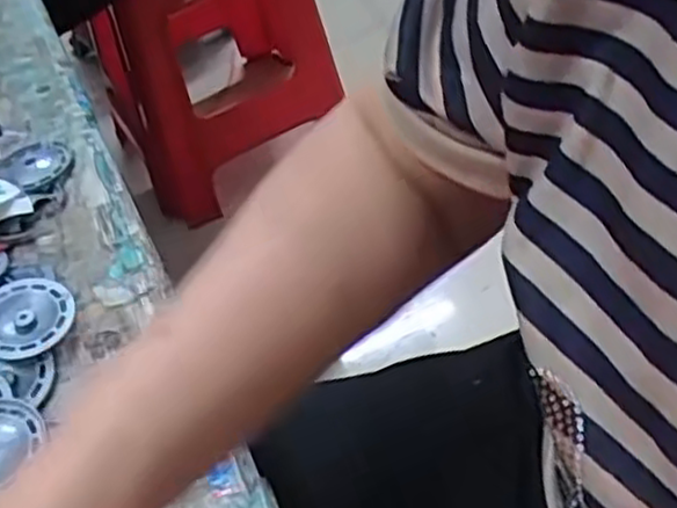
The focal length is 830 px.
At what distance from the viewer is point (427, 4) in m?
0.315

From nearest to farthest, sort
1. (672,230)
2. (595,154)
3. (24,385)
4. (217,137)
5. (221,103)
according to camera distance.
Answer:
(672,230) → (595,154) → (24,385) → (217,137) → (221,103)

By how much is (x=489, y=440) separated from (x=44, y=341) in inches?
9.65

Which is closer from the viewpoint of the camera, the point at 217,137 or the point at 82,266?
the point at 82,266

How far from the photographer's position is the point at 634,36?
0.821ft

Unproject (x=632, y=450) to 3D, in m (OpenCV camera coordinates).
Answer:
(0.083, 0.056, 0.246)

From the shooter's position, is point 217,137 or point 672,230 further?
point 217,137

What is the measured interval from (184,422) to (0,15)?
0.567 metres

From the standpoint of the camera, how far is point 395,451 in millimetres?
428

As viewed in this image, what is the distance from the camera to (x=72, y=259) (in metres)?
0.510

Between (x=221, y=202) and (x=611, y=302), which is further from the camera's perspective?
(x=221, y=202)

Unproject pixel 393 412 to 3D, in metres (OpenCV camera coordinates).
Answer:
(0.029, 0.085, 0.453)

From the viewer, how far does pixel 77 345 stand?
0.466 metres

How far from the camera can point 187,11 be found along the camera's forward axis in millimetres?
1428

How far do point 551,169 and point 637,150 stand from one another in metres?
0.028

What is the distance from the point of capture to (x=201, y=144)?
4.146 ft

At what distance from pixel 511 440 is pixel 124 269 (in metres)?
0.243

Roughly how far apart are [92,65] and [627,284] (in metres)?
1.616

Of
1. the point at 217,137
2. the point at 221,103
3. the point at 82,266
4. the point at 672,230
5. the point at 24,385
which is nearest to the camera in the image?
the point at 672,230

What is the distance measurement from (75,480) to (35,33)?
0.518 metres

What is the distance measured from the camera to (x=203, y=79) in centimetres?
162.6

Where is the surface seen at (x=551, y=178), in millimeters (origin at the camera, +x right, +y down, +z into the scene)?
(65, -23, 266)

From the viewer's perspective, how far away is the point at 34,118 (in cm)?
61.3
